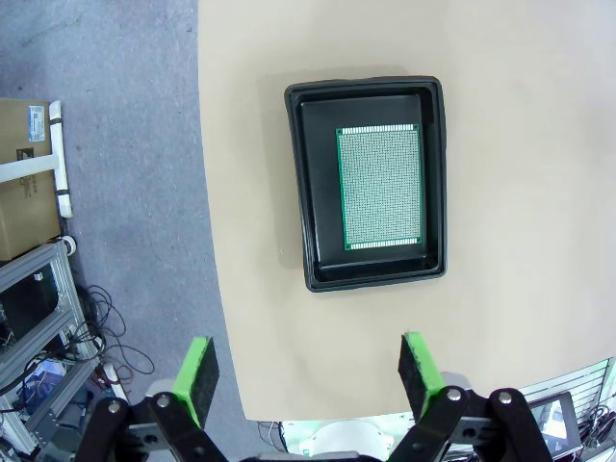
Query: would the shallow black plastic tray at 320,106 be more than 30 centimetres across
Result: no
